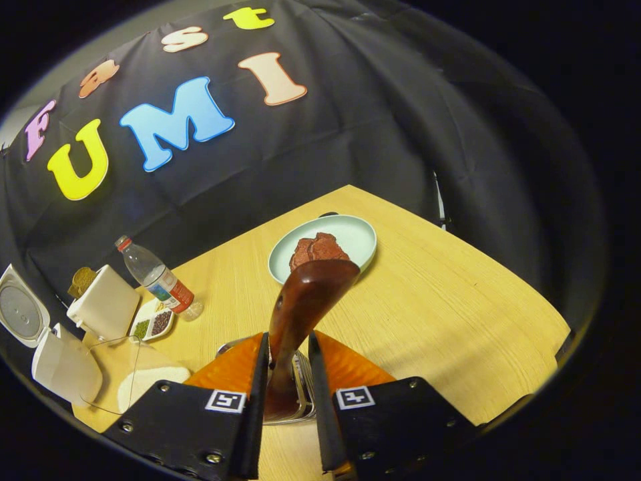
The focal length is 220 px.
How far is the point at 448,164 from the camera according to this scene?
0.54 metres

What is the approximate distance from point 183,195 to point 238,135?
11.36 inches

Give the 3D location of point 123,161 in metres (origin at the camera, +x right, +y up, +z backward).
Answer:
(-0.653, 0.323, -0.453)

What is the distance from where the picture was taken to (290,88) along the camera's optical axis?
0.54 meters

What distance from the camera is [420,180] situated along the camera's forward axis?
2.269ft

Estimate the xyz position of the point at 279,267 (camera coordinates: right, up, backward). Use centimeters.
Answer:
(-7.4, -5.6, -38.8)

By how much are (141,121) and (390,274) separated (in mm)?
859

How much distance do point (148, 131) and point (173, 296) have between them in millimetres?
622

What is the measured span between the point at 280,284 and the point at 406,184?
0.61 metres

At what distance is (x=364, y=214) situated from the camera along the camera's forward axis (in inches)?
18.55

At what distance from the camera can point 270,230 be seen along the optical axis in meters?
0.56

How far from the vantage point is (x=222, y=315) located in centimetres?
33.6

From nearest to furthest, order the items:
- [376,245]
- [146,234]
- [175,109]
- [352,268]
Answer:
1. [352,268]
2. [376,245]
3. [175,109]
4. [146,234]

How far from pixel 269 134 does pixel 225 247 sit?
1.393 feet

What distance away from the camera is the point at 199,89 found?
0.45 m

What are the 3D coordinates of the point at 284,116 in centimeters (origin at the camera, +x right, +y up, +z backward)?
(-9.6, 45.2, -58.0)

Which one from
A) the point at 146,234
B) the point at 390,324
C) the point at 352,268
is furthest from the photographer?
the point at 146,234

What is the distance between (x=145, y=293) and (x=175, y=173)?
452mm

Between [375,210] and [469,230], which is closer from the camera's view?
[375,210]

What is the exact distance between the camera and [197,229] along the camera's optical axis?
0.66 metres

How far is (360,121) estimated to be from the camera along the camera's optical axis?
624mm

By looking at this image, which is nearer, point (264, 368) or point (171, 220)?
point (264, 368)

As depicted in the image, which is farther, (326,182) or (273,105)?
(326,182)
